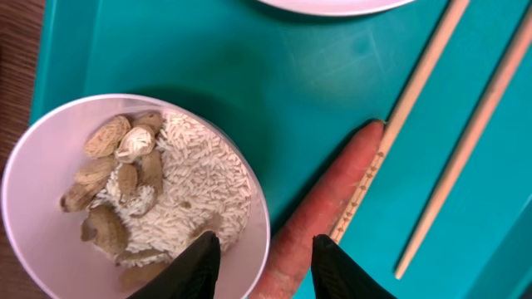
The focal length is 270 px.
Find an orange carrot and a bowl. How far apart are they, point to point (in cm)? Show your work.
Orange carrot: pixel (312, 219), depth ≈ 14.6 cm
Bowl: pixel (71, 270), depth ≈ 13.7 cm
Gap across the image ≈ 12.8 cm
Depth gap = 14.6 - 13.7 = 0.9 cm
Distance = √(gap across the image² + depth gap²) = √(12.8² + 0.9²) = 12.8 cm
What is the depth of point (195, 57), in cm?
14.5
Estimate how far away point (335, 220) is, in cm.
14.7
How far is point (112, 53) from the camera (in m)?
0.146
